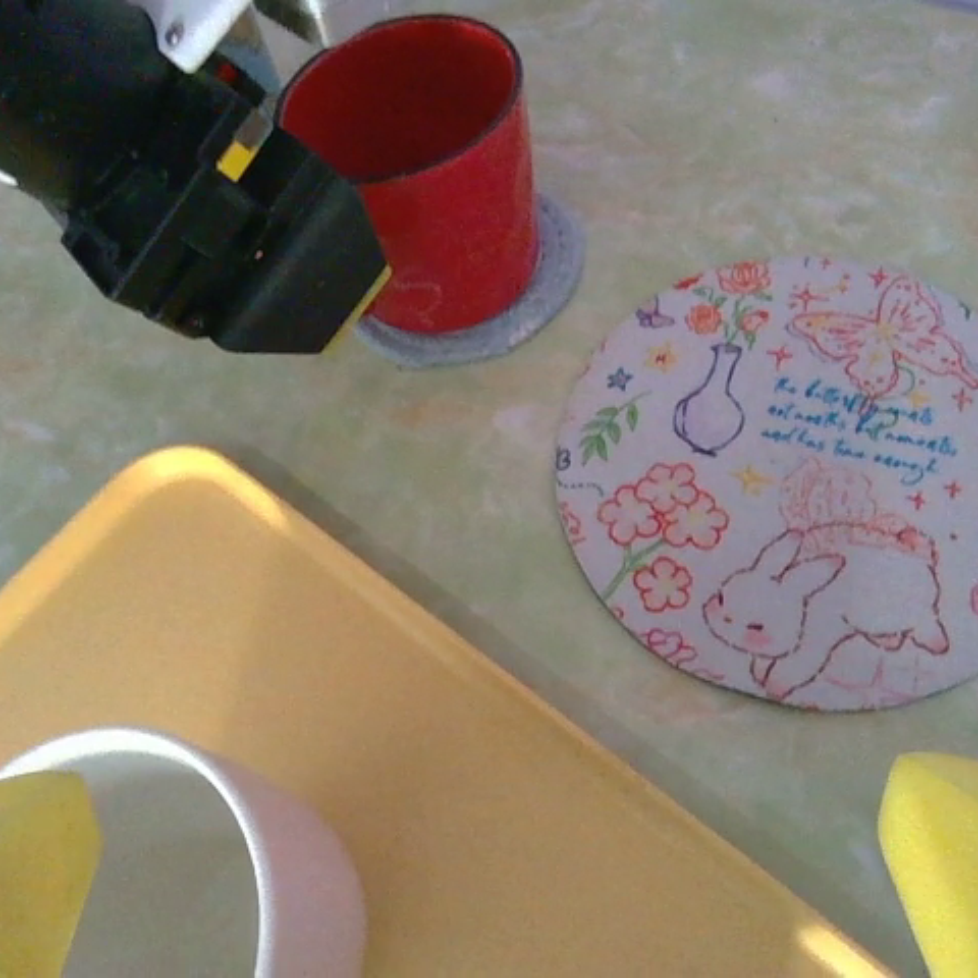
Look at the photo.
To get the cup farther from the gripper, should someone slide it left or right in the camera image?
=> left
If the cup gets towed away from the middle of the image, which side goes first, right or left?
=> left
